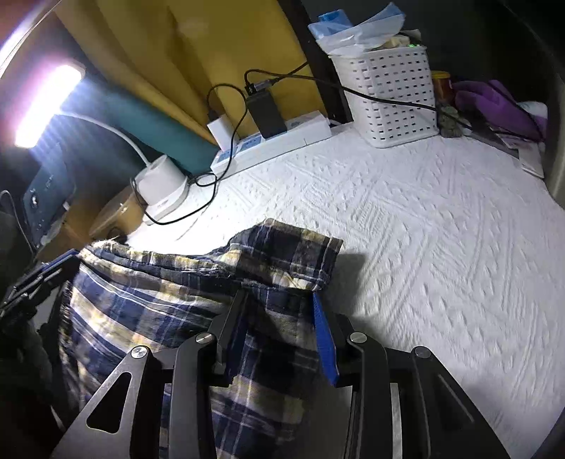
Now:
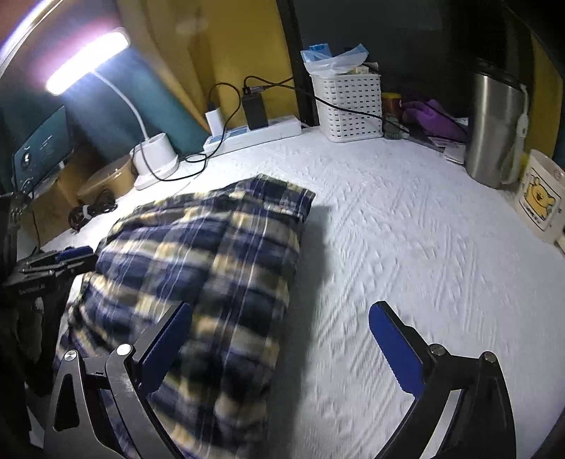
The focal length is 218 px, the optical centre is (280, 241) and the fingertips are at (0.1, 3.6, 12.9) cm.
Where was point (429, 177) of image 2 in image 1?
[511, 207]
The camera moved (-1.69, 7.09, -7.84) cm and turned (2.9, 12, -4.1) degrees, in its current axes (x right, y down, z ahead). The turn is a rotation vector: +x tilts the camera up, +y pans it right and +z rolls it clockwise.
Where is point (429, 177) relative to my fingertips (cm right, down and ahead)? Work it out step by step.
Same point in image 1: (511, 207)
Lens distortion: too large to triangulate
Depth by eye ≈ 21.9 cm
Right of the camera ≈ 18.8 cm
Down from the camera ≈ -8.0 cm
Offset = (right, down, depth) - fingertips = (18.8, -8.0, 21.9) - (0.1, 3.6, 12.9) = (18.7, -11.6, 9.0) cm
Is that point where the fingertips would close? no
